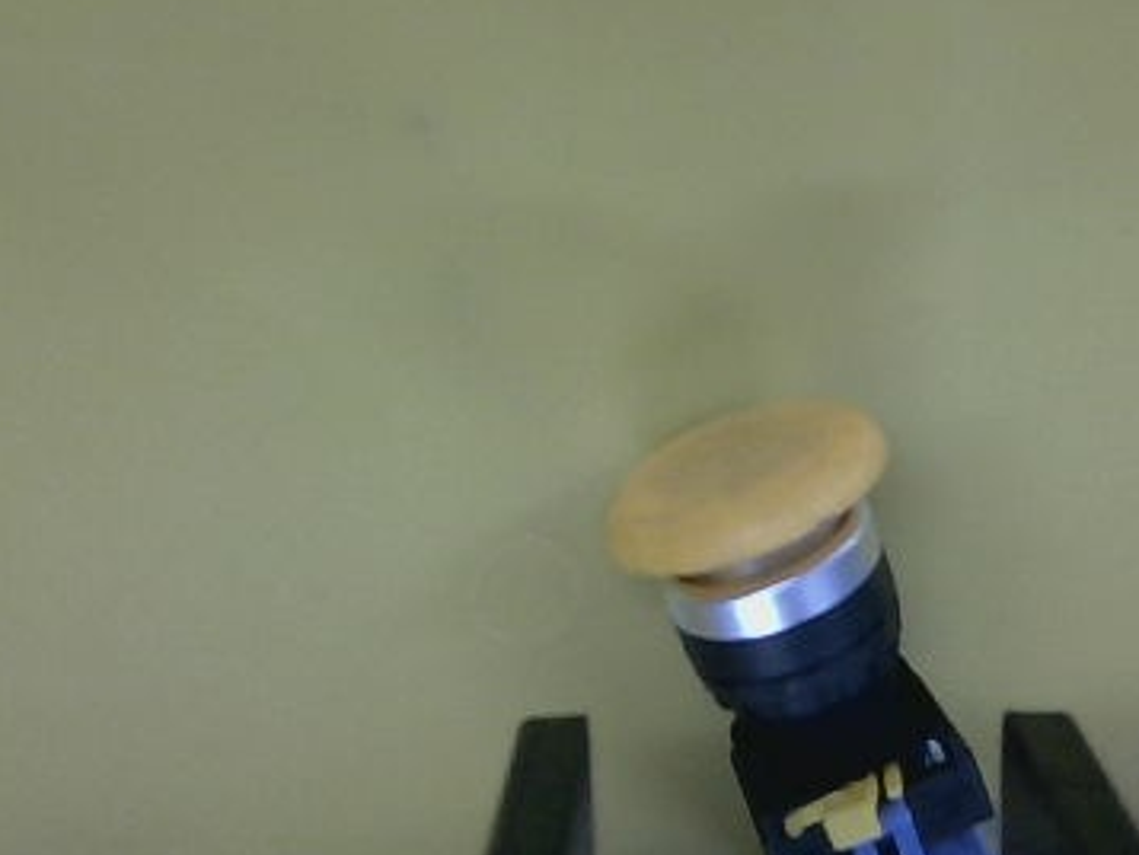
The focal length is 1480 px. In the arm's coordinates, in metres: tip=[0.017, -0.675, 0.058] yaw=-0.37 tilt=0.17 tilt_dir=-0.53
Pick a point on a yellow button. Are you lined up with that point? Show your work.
Yellow button: at (748, 483)
Spot straight below the gripper: (745, 702)
Gap right in the picture ≈ 0.002 m
Gap up in the picture ≈ 0.028 m
Picture right, in the arm's axes = (cos(yaw), sin(yaw)) = (cos(-0.37), sin(-0.37)) = (0.932, -0.362)
Picture up, in the arm's axes = (-sin(yaw), cos(yaw)) = (0.362, 0.932)
Move = gap right × picture right + gap up × picture up = 0.002 × (0.932, -0.362) + 0.028 × (0.362, 0.932) = (0.012, 0.025) m
New position = tip + move = (0.017, -0.675) + (0.012, 0.025) = (0.029, -0.650) m
Distance to move = √(0.012² + 0.025²) = 0.028 m
Lined up (within 0.02 m)? 0.028 ≥ 0.02, so no
